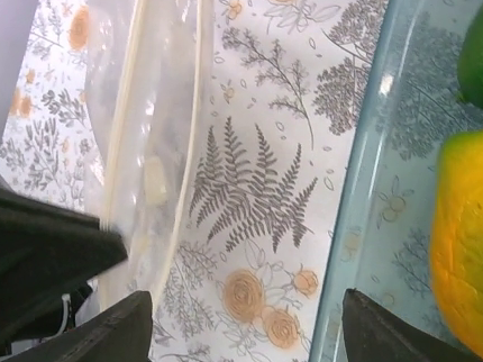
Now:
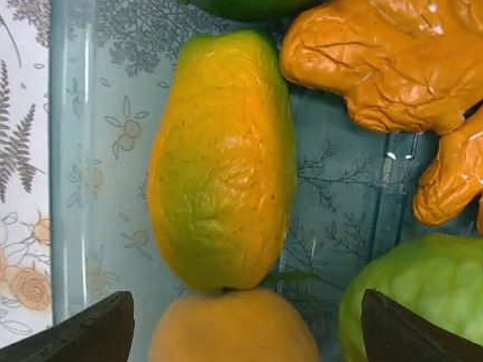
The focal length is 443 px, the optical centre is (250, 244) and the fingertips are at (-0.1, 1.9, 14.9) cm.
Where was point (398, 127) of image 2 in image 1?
out of view
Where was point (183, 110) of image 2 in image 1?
[476, 194]
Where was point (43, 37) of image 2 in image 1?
[335, 127]
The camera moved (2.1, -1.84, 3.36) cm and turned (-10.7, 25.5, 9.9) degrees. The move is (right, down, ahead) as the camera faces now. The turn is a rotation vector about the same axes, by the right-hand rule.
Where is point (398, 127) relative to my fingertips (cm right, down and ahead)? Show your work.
Match in image 1: out of view, so can't triangulate
Depth by eye: about 17.4 cm
Right of the camera = (x - centre x) * depth / focal length = (398 - 250) * 17.4 / 443 = 5.8 cm
Down from the camera = (y - centre y) * depth / focal length = (127 - 244) * 17.4 / 443 = -4.6 cm
From the fingertips = (right, down, depth) - fingertips = (5.8, -4.6, 17.4) - (-0.1, 1.9, 14.9) = (5.9, -6.5, 2.5) cm
Between the fingers? no
